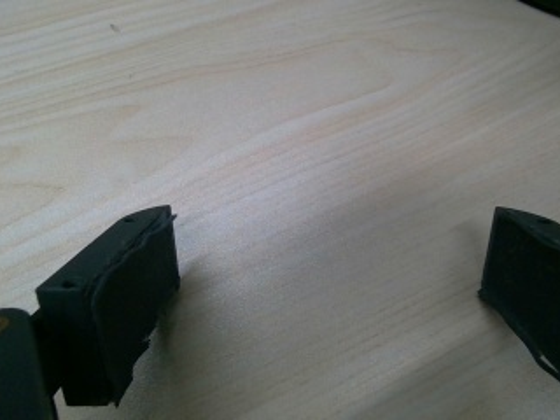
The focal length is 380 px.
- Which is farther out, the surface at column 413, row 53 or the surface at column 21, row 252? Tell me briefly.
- The farther one is the surface at column 413, row 53.
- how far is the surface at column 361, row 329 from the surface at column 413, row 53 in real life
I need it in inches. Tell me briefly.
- That's roughly 4.2 inches.
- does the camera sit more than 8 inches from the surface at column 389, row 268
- no
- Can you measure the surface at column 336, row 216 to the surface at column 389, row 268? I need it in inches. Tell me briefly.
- Looks like 0.8 inches.
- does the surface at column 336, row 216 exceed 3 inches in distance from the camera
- yes
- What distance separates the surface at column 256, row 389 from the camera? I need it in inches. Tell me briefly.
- It's roughly 3.6 inches from the lens.
